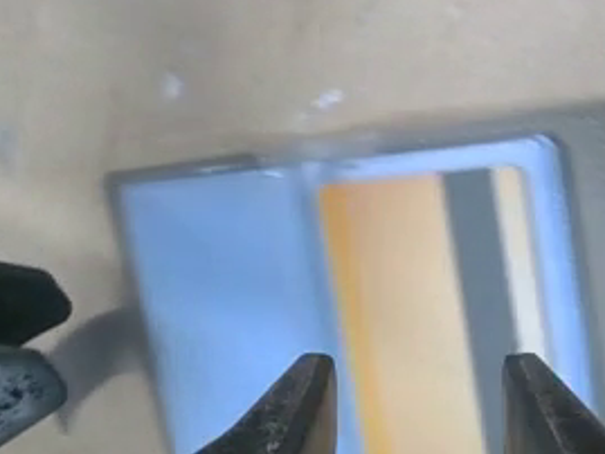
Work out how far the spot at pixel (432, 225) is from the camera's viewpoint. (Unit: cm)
22.3 cm
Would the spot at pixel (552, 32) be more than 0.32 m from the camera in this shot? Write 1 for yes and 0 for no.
0
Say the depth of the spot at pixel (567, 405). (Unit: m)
0.115 m
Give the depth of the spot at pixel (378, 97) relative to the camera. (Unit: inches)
9.2 in
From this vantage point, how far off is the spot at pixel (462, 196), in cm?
21.9 cm
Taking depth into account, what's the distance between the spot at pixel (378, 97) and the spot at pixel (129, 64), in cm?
8.6 cm
